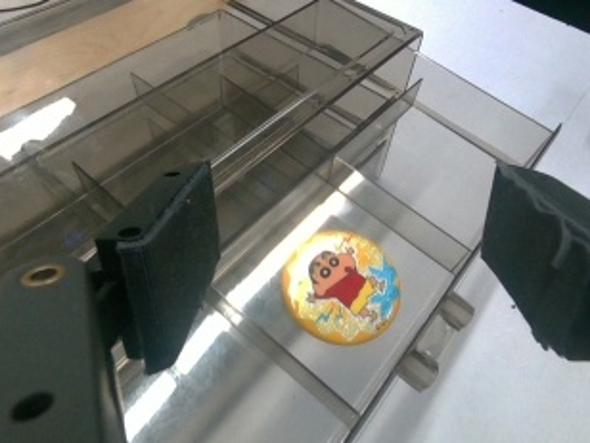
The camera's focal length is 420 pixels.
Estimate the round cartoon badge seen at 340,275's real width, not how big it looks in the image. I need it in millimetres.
roughly 42 mm
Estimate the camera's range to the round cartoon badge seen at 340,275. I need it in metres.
roughly 0.151 m
